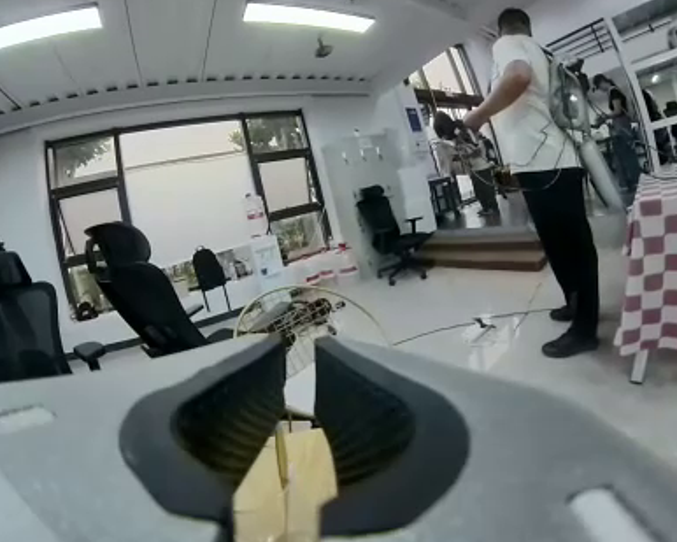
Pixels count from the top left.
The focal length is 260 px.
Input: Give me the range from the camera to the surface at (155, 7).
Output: Roughly 115.9 centimetres.
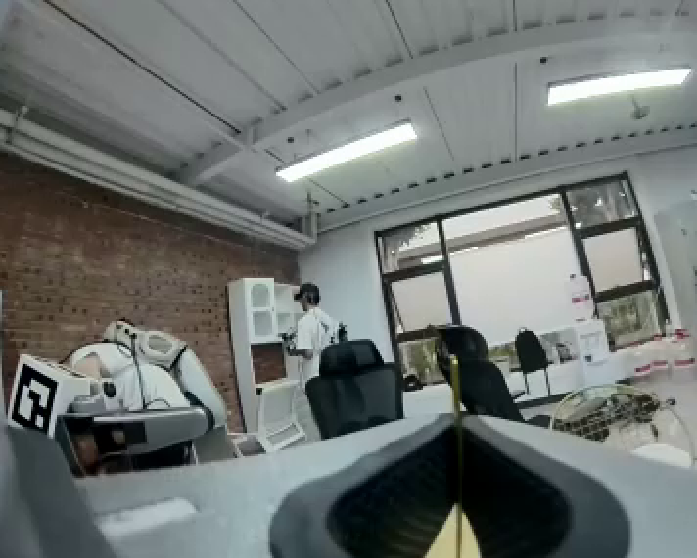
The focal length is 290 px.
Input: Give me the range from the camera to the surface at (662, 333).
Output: Roughly 231.6 centimetres.
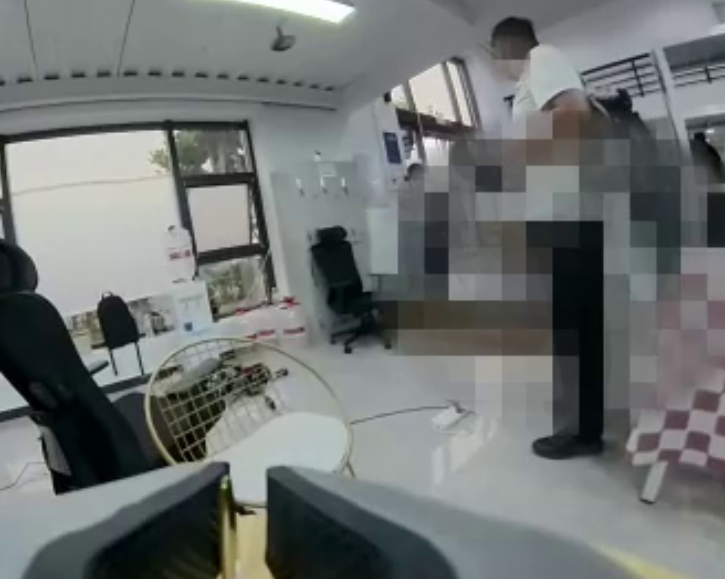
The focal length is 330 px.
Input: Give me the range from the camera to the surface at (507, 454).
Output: Roughly 154.4 centimetres.
